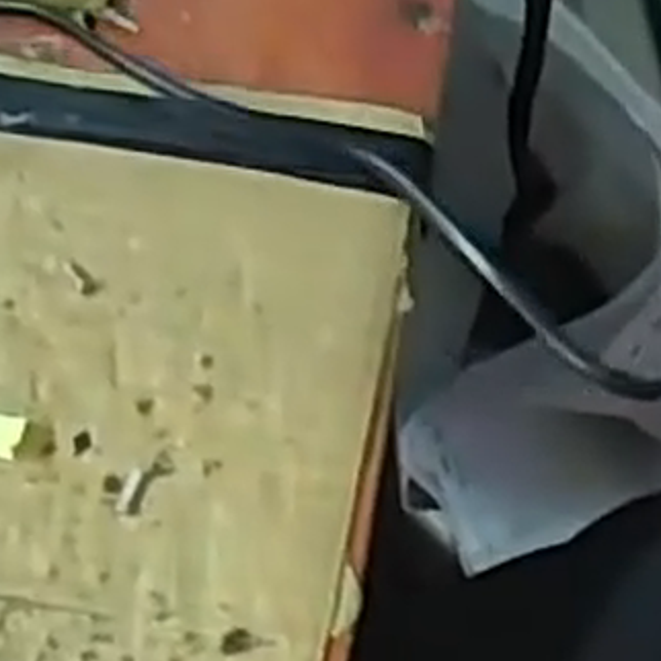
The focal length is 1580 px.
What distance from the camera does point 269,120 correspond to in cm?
37.9

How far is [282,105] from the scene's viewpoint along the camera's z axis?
0.383 metres

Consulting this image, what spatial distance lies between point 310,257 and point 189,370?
0.128 feet

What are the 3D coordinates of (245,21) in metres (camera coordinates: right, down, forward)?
(-0.022, -0.078, 0.403)

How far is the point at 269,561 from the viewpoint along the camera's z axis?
0.333 m

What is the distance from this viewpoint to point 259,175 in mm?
372

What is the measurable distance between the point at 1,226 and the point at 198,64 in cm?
6.6

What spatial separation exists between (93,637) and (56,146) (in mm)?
120

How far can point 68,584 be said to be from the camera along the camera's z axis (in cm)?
33.3

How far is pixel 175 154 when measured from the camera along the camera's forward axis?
14.83 inches

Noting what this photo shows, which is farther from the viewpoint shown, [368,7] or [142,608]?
[368,7]

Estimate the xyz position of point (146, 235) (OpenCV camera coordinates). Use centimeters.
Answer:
(-4.3, -2.2, 36.8)

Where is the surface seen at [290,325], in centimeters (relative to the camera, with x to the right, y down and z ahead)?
(-0.9, -0.1, 35.8)

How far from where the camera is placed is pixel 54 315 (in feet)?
1.181

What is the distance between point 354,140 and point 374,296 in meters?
0.041

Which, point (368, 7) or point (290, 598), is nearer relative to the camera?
point (290, 598)

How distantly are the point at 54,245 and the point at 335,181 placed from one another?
0.220 ft

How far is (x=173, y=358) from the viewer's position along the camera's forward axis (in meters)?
0.355

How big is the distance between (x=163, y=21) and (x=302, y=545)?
146 millimetres

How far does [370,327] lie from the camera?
1.174ft
